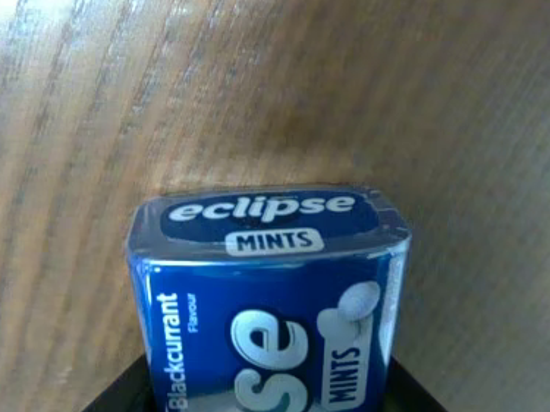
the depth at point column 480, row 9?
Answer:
7.8 centimeters.
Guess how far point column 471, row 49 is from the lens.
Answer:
8.0 centimeters.
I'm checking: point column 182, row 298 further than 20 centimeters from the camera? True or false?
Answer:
False.
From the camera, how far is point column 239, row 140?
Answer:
8.0 centimeters.
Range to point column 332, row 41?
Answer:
7.6 centimeters.
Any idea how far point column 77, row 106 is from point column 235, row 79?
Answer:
2.5 centimeters.
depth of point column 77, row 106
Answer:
7.4 centimeters.
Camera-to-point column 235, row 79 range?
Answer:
7.6 centimeters.
